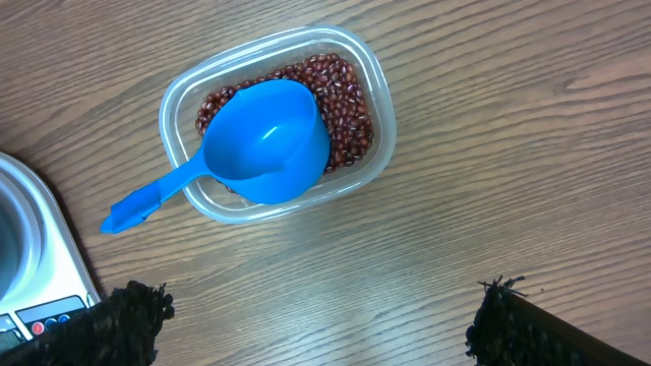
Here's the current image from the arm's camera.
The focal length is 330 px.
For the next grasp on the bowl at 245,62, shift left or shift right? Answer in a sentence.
Relative to my fingers, the bowl at 245,62 is on my left.
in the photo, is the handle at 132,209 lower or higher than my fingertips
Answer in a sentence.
In the photo, the handle at 132,209 appears higher than the fingertips.
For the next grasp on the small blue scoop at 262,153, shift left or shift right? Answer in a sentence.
Relative to my fingers, the small blue scoop at 262,153 is on my left.
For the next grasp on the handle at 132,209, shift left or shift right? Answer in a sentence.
Relative to my fingers, the handle at 132,209 is on my left.
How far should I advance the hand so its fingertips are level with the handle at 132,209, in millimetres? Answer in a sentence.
Counting only the direction the gripper points, the handle at 132,209 is ahead of the jaw tips by 123 mm.
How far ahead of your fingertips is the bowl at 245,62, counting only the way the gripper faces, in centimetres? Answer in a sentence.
The fingertips would draw even with the bowl at 245,62 after a forward move of 17.2 cm.
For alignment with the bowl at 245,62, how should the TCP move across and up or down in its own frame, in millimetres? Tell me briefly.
It's 55 mm to the left and 51 mm up.
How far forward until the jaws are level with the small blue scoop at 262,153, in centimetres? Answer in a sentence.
Only counting the approach direction, the small blue scoop at 262,153 is forward of the fingertip plane by 17.9 cm.
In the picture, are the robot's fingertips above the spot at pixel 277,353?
Yes.
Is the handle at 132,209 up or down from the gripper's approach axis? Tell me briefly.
The gripper should go down.
